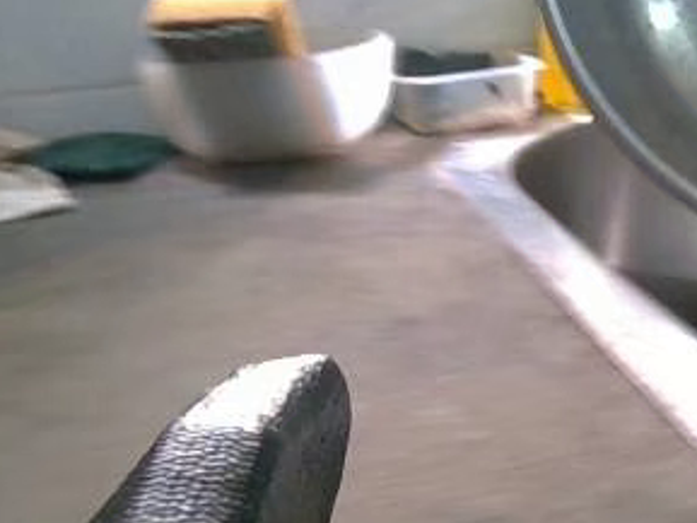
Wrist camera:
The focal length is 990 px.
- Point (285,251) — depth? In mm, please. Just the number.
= 398
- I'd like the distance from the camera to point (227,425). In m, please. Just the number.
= 0.08
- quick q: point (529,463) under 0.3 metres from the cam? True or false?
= true
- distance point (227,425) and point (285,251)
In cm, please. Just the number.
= 32
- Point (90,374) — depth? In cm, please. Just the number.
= 30
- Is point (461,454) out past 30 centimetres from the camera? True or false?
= false
